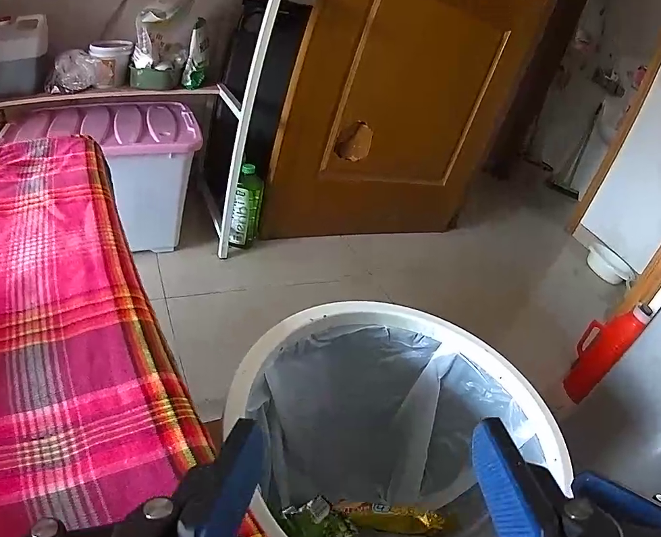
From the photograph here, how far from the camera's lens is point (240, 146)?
0.928m

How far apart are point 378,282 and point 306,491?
901mm

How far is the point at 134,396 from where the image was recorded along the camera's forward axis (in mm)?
164

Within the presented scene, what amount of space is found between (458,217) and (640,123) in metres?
1.276

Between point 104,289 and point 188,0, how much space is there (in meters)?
0.974

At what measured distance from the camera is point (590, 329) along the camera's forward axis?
0.929 m

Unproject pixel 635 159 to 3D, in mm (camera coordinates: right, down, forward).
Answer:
(1658, -666, 1796)

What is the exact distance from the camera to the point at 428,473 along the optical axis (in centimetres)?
35.7

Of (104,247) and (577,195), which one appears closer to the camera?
(104,247)

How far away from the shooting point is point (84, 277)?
0.212 m

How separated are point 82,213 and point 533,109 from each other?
9.687ft

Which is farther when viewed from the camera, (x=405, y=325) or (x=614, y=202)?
(x=614, y=202)

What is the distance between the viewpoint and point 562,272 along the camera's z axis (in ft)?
5.675

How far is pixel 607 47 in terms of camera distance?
2459 mm

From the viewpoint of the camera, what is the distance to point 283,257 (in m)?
1.190

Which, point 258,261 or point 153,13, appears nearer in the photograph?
point 153,13

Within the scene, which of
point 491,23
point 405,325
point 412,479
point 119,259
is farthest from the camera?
point 491,23

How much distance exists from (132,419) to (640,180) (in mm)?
2487

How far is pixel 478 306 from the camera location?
1.267 metres

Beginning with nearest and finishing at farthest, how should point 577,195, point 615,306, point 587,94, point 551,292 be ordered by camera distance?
point 551,292, point 615,306, point 587,94, point 577,195

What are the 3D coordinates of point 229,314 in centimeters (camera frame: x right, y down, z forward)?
(-23.8, 10.4, 95.7)

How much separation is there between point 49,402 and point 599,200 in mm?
2557

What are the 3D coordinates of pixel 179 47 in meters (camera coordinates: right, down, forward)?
(-0.412, -0.601, 0.955)
